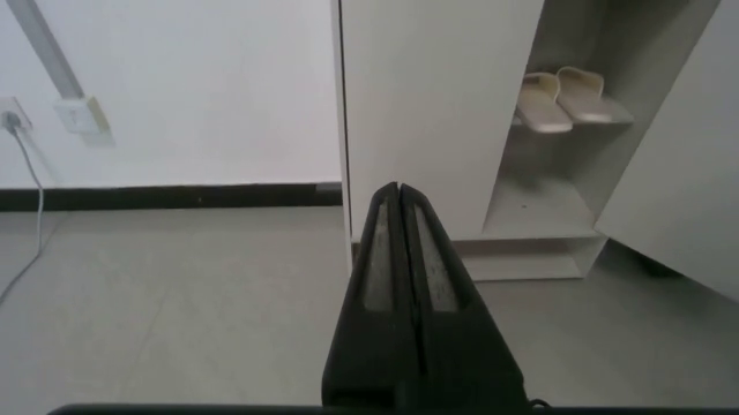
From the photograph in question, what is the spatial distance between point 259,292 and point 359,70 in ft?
1.521

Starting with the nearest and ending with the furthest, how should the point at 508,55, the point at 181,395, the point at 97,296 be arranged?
the point at 508,55 → the point at 181,395 → the point at 97,296

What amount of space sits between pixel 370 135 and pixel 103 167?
2.129ft

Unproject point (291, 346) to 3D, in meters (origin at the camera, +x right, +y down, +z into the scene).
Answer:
(-0.129, 0.225, 0.641)

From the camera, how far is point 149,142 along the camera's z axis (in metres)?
0.780

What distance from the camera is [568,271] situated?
74.3 cm

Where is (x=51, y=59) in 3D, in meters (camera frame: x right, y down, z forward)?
(-0.553, -0.270, 0.663)

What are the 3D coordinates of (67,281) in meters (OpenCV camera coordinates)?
(-0.592, 0.135, 0.747)

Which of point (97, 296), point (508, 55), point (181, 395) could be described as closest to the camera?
point (508, 55)

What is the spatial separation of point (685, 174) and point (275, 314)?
676mm

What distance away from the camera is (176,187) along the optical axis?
0.844m

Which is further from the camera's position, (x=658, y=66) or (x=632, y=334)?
(x=632, y=334)

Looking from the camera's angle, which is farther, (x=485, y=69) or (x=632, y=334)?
(x=632, y=334)

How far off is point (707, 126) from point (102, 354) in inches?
38.11

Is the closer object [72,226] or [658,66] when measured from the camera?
[658,66]

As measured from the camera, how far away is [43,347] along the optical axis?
2.126 ft

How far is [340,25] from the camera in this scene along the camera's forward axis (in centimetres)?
41.4

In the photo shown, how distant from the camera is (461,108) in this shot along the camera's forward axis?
496mm

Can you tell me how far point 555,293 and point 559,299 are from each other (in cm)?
1.4

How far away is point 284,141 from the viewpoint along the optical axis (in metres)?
0.788

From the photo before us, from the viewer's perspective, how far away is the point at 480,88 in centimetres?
48.0

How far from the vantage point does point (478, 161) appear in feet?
1.814

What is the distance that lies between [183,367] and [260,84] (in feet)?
1.679
